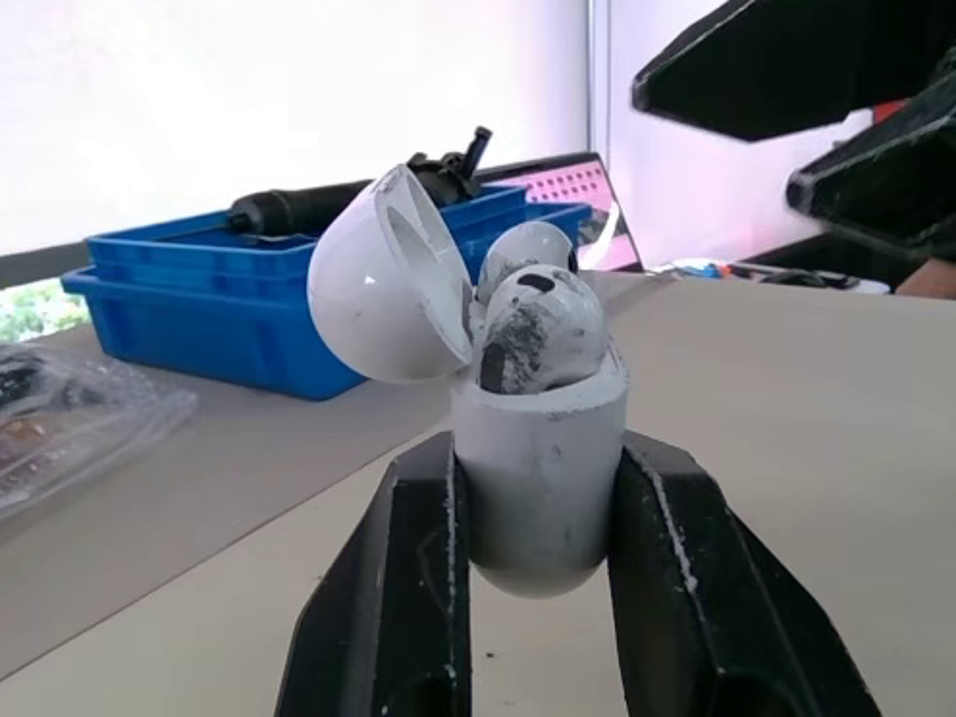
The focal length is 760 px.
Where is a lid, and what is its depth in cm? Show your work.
Position in the image: (388, 288)
Edge pixels: (343, 210), (438, 376)
Span in the image = sqrt((438 - 343)^2 + (376 - 210)^2) = 191 px
Physical span ≈ 2.0 cm
Depth = focal length * physical span / span in the image = 760 * 2.0 / 191 = 8.0 cm
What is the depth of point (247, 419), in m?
0.406
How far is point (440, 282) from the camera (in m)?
0.082
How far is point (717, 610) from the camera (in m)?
0.063
